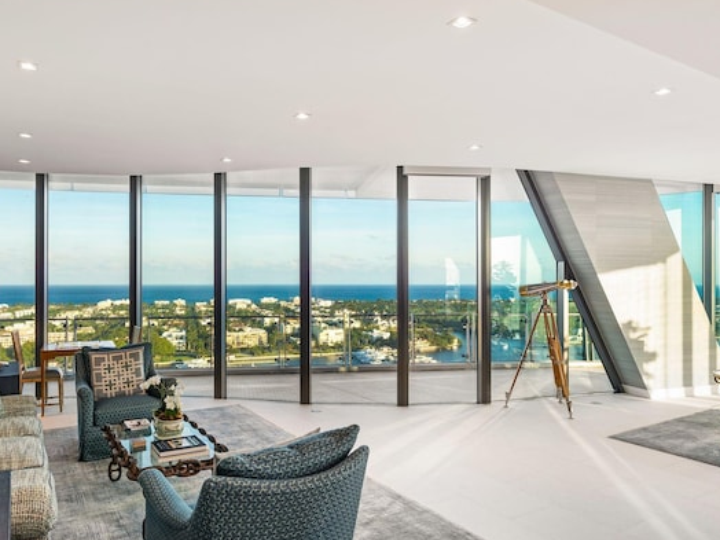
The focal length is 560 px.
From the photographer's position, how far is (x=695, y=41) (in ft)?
8.53

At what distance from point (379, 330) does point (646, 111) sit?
3642 mm

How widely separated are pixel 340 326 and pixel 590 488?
3450mm

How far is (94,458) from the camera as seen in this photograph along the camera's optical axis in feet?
14.3

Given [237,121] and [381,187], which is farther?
[381,187]

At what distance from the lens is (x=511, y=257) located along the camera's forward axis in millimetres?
6939

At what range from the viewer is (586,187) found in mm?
6874

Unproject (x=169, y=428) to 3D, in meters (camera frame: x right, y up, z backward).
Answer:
(-1.28, -1.06, -3.71)

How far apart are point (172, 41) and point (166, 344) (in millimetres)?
5011

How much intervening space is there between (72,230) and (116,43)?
494cm

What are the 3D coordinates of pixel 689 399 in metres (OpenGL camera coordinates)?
(4.07, -1.60, -7.05)

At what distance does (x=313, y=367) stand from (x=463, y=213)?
256 cm

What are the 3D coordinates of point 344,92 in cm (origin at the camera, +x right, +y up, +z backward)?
(-11, 117, -370)

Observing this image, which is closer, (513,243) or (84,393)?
(84,393)

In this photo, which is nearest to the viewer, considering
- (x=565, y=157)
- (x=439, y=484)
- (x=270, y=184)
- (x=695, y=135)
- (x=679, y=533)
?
(x=679, y=533)

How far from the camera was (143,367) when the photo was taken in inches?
196

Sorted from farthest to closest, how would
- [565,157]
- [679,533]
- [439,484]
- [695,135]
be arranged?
[565,157], [695,135], [439,484], [679,533]

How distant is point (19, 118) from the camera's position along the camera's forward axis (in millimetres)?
4238

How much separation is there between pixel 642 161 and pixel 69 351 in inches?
254

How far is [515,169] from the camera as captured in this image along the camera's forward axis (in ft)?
22.3

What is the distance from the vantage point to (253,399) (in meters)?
6.77

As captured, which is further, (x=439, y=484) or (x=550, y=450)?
(x=550, y=450)

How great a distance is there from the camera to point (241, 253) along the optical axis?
693 cm
